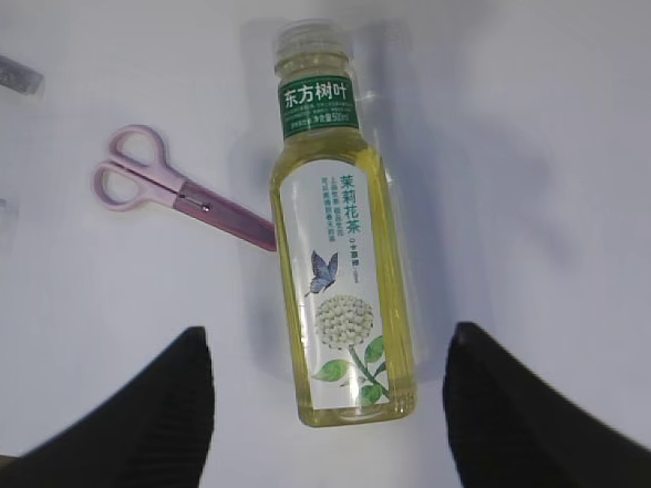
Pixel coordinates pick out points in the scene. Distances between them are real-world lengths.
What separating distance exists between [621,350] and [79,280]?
0.319 meters

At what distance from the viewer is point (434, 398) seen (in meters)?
0.316

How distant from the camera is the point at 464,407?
10.6 cm

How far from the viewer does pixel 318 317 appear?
0.854ft

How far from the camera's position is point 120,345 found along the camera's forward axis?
0.333 meters

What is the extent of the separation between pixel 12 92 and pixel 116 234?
111mm

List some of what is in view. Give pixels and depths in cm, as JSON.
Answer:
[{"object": "bottle", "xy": [334, 235], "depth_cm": 25.9}]

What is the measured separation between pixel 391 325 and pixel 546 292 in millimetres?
106

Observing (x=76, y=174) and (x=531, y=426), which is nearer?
(x=531, y=426)

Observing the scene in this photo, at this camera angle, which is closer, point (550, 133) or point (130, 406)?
point (130, 406)

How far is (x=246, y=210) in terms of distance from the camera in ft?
1.065

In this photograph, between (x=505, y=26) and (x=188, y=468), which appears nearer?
(x=188, y=468)

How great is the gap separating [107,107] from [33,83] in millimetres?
49

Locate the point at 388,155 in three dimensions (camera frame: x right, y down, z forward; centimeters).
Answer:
(3.7, -5.2, 31.9)

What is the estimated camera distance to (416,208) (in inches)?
12.49

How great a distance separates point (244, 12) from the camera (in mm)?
327

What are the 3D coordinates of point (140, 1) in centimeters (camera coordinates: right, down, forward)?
(-11.4, -14.9, 33.4)

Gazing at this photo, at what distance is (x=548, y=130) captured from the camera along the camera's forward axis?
1.018ft
